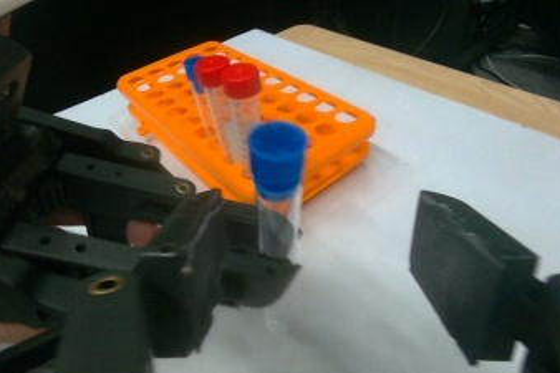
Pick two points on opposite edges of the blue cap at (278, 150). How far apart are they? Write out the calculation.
Real size ≈ 2.2 cm
Endpoints: (278, 121), (278, 199)
Size in the image = 199 - 121 = 78 px
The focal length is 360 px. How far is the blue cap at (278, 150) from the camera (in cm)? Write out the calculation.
Distance from the camera = focal length × real size / size in the image = 360 × 2.2 / 78 = 10.2 cm
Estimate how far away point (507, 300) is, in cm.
6.7
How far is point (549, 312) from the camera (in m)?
0.061
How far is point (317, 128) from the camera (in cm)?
27.6
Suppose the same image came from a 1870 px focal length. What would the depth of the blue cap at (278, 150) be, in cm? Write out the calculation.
Distance from the camera = focal length × real size / size in the image = 1870 × 2.2 / 78 = 52.7 cm
